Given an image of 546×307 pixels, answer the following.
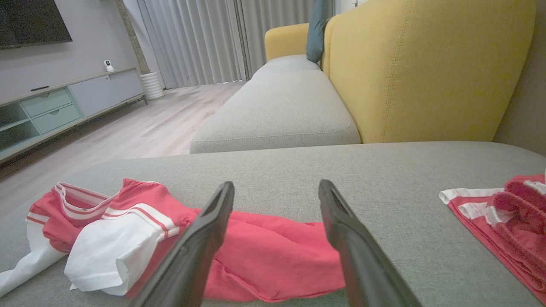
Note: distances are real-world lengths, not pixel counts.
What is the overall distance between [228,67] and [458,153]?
3844 millimetres

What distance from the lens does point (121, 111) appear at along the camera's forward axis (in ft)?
9.254

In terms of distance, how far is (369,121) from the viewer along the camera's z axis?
59.5cm

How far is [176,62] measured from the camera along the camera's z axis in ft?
11.981

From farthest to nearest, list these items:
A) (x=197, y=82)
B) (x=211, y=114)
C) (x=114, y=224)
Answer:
(x=197, y=82)
(x=211, y=114)
(x=114, y=224)

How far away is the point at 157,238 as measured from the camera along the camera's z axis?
226mm

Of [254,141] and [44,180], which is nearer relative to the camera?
[254,141]

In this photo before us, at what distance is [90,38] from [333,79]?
308.4 cm

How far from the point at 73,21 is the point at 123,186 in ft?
10.857

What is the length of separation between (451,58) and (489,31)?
3.14 inches

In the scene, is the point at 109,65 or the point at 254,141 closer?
the point at 254,141

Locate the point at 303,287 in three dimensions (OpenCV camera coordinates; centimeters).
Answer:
(2.7, 10.3, 18.4)

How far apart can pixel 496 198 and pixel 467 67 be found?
374 millimetres

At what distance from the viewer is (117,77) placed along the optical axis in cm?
245.5

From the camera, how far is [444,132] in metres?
0.513

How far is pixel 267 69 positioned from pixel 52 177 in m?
1.775

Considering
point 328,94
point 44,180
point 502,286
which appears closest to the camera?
point 502,286

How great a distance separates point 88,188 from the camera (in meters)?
0.432

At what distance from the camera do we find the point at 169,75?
378.3cm

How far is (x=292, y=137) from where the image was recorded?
0.633 m

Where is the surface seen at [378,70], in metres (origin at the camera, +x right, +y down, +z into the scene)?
(0.261, -0.251, 0.517)

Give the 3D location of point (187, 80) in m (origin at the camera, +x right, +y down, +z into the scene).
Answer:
(-1.554, -1.638, 3.799)

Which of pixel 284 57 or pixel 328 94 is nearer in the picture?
pixel 328 94
